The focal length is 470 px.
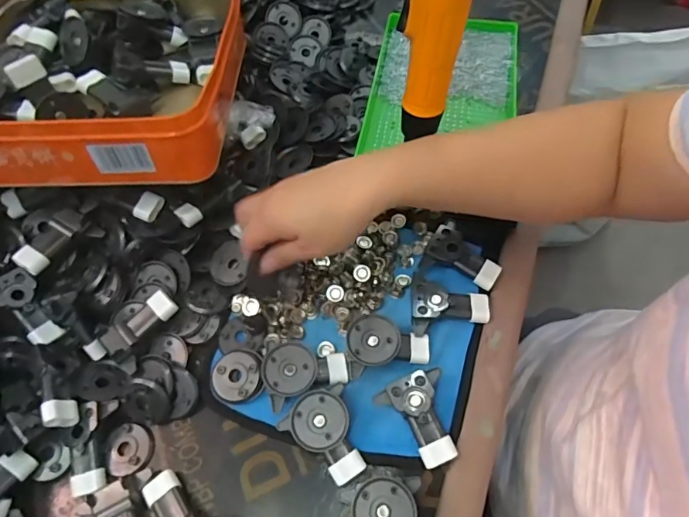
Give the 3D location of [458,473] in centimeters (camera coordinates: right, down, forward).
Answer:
(8.2, 15.4, 34.4)

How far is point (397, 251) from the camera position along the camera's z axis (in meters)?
0.441

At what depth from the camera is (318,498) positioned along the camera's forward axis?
1.162 feet

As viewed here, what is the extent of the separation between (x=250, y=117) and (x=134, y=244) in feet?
0.504

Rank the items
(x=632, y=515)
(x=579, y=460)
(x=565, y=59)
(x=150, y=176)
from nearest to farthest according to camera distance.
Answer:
(x=632, y=515)
(x=579, y=460)
(x=150, y=176)
(x=565, y=59)

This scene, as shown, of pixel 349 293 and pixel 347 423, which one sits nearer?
pixel 347 423

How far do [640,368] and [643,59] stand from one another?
639 millimetres

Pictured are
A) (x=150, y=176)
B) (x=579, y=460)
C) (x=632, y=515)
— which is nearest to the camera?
(x=632, y=515)

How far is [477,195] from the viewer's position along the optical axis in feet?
1.158

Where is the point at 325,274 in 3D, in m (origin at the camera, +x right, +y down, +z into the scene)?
(-0.018, 0.014, 0.425)

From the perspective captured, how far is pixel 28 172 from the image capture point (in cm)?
36.2

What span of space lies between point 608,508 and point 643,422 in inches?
2.45

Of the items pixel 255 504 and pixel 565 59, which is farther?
pixel 565 59

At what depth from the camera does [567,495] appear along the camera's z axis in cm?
33.2

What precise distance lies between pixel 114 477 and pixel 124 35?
39.6cm

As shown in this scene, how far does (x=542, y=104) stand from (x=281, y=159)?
0.303 m

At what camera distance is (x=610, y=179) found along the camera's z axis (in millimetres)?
336

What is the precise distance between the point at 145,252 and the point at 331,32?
36.7 centimetres

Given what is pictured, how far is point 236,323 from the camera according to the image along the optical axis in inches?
16.35

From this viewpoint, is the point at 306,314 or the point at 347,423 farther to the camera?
the point at 306,314

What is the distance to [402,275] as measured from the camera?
0.429 metres

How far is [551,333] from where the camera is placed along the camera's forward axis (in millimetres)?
520

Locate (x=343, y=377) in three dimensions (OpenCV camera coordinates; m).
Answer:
(-0.001, 0.095, 0.381)
